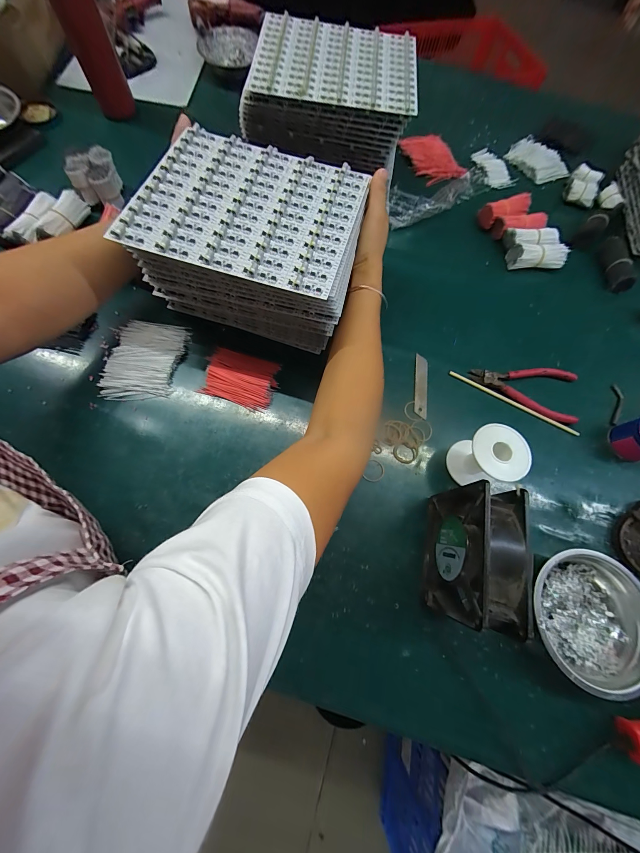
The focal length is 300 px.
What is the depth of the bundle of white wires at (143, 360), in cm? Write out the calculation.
Edge pixels: (99, 394), (189, 332)
Real size parallel to the image plane ~ 15.1 cm
Size in the image = sqrt((189 - 99)**2 + (394 - 332)**2) = 109 px
Distance = focal length * real size / size in the image = 300 * 15.1 / 109 = 41.6 cm
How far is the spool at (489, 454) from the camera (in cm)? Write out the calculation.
Edge pixels: (446, 454), (531, 454)
Real size parallel to the image plane ~ 10.3 cm
Size in the image = 531 - 446 = 85 px
Distance = focal length * real size / size in the image = 300 * 10.3 / 85 = 36.4 cm
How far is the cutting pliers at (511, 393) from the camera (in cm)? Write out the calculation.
Edge pixels: (468, 371), (578, 420)
Real size parallel to the image plane ~ 17.3 cm
Size in the image = sqrt((578 - 468)**2 + (420 - 371)**2) = 120 px
Distance = focal length * real size / size in the image = 300 * 17.3 / 120 = 43.2 cm
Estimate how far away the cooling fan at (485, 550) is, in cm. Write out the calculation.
Edge pixels: (479, 480), (479, 631)
Real size parallel to the image plane ~ 14.8 cm
Size in the image = 631 - 480 = 151 px
Distance = focal length * real size / size in the image = 300 * 14.8 / 151 = 29.4 cm
